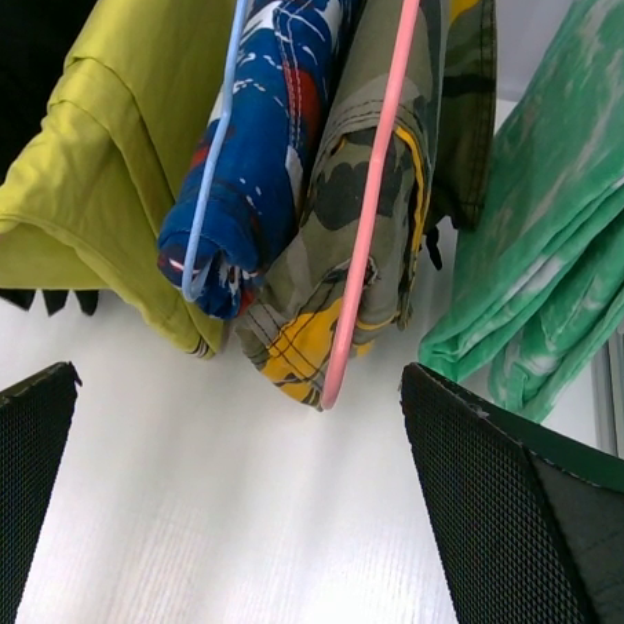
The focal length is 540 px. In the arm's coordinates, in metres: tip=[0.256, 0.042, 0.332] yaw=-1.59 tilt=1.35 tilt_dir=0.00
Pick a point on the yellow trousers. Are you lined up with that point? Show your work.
Yellow trousers: pixel (110, 154)
Spot straight below the gripper: (259, 508)
Gap right in the image ≈ -0.067 m
Gap up in the image ≈ 0.132 m
Image right, in the arm's axes = (cos(yaw), sin(yaw)) = (cos(-1.59), sin(-1.59)) = (-0.019, -1.000)
Image up, in the arm's axes = (-sin(yaw), cos(yaw)) = (1.000, -0.019)
Move = gap right × image right + gap up × image up = -0.067 × (-0.019, -1.000) + 0.132 × (1.000, -0.019) = (0.133, 0.064) m
Target = tip + move = (0.256, 0.042) + (0.133, 0.064) = (0.389, 0.106) m
Length of the move = √(0.133² + 0.064²) = 0.148 m
Lined up (within 0.02 m)? 0.148 ≥ 0.02, so no
